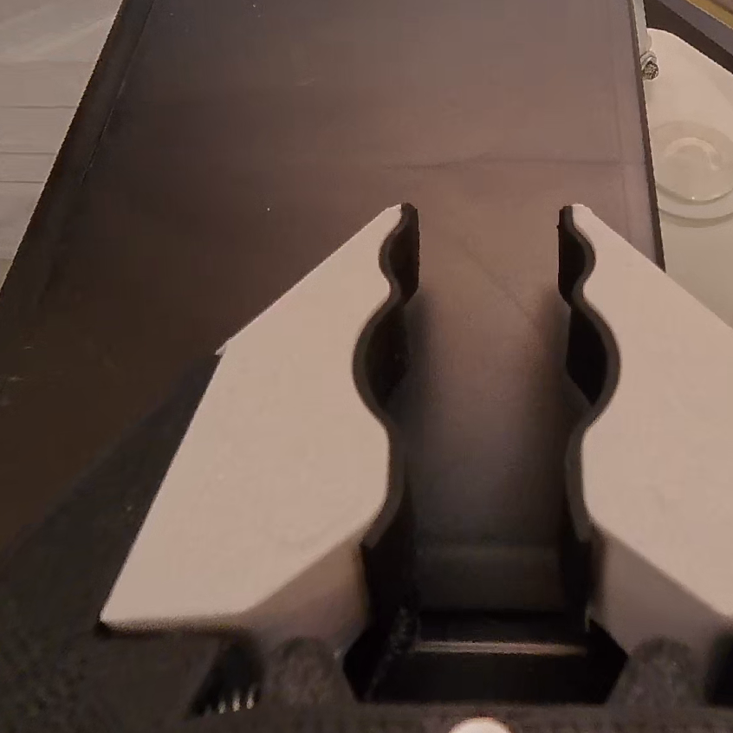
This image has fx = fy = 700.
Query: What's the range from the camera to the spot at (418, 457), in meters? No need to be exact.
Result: approximately 0.14 meters
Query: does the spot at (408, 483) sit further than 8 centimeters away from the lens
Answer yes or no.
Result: yes
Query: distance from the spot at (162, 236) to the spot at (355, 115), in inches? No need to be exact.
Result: approximately 2 inches
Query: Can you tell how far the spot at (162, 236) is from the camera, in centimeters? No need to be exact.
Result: approximately 18 centimeters
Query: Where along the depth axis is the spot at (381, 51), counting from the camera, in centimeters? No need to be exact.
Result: approximately 19 centimeters
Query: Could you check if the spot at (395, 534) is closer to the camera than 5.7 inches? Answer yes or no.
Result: yes
